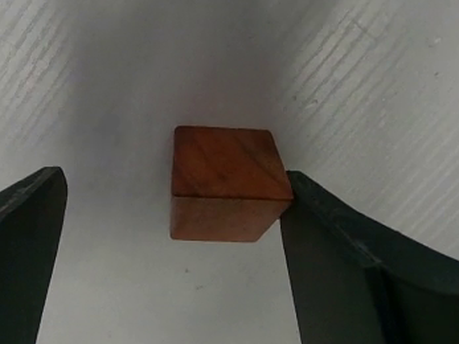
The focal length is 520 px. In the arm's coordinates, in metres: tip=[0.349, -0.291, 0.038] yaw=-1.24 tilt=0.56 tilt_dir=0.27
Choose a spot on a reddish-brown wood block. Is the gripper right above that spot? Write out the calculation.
Reddish-brown wood block: at (225, 180)
Where the gripper would land: (171, 181)
Error right in the picture ≈ 0.014 m
Error up in the picture ≈ 0.006 m
Picture right, in the arm's axes = (cos(yaw), sin(yaw)) = (cos(-1.24), sin(-1.24)) = (0.325, -0.946)
Picture up, in the arm's axes = (-sin(yaw), cos(yaw)) = (0.946, 0.325)
Move = error right · picture right + error up · picture up = 0.014 · (0.325, -0.946) + 0.006 · (0.946, 0.325) = (0.010, -0.011) m
Target = tip + move = (0.349, -0.291) + (0.010, -0.011) = (0.359, -0.302) m
Distance to move = √(0.010² + (-0.011)²) = 0.015 m
Lined up (within 0.02 m)? 0.015 < 0.02, so yes
